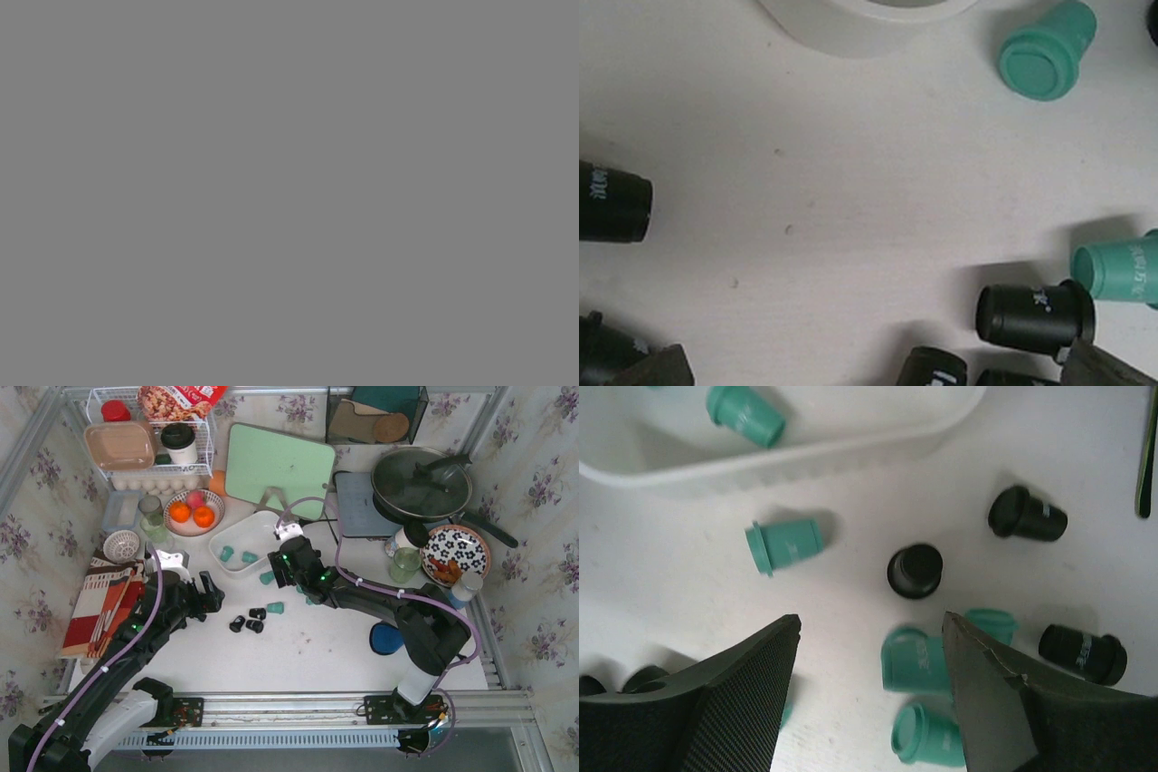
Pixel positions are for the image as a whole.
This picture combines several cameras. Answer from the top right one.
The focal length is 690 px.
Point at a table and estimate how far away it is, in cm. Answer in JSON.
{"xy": [793, 186], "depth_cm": 28.6}
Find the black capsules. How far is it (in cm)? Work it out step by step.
Location: (586, 197)
Edges: (586, 162), (586, 241)
Span in pixels = 241 - 162 = 79 px
Real span: about 2.8 cm
Distance from the camera = focal length * real span / span in pixels = 690 * 2.8 / 79 = 24.5 cm
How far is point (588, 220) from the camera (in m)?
0.238
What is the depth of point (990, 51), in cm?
31.9
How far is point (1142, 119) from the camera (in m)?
0.338
